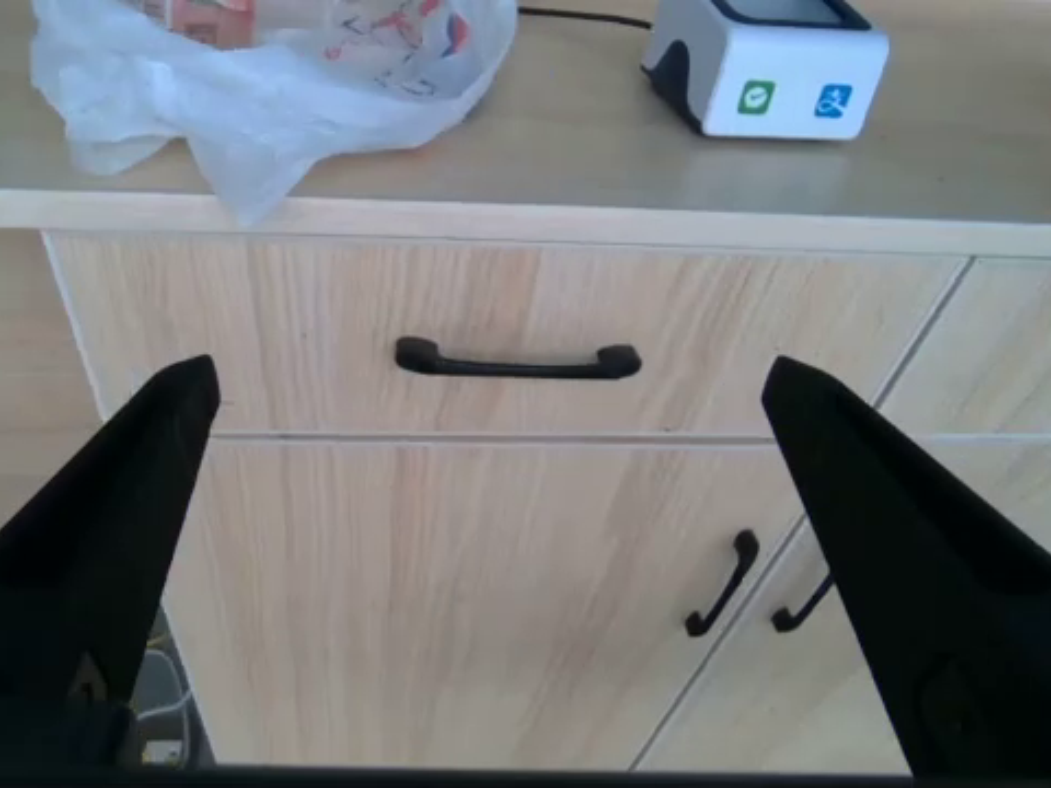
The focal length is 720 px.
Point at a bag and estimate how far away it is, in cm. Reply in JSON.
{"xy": [349, 86], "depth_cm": 29.5}
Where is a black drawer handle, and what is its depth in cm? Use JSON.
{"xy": [616, 364], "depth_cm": 36.6}
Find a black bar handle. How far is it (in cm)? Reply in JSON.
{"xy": [699, 622], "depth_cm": 56.4}
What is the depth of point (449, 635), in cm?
56.7
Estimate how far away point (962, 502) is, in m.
0.091
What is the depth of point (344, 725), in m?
0.674
